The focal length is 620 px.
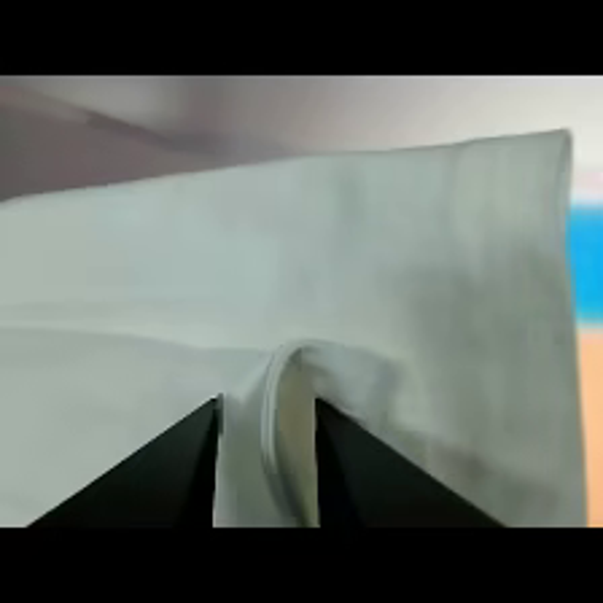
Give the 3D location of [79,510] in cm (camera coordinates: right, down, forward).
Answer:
(-4.1, 4.0, 14.0)

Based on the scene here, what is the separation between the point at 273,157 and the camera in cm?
23.1

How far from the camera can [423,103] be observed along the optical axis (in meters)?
0.20

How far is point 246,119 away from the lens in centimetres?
23.6

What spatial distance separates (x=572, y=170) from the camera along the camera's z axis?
17.5 centimetres

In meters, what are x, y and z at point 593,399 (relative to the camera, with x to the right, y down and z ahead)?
(0.093, 0.018, 0.174)

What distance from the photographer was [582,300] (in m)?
0.17

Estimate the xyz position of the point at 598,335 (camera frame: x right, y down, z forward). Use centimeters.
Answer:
(9.4, 0.0, 17.3)

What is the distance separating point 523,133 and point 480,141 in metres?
0.01

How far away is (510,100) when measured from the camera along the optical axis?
0.605 feet

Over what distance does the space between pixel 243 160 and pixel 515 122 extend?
98 mm

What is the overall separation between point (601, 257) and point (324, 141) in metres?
0.10

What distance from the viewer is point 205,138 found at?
0.25 metres

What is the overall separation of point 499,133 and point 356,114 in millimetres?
49

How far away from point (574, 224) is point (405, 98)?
68 millimetres

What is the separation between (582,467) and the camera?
17.4cm

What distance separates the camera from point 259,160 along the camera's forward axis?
233 mm
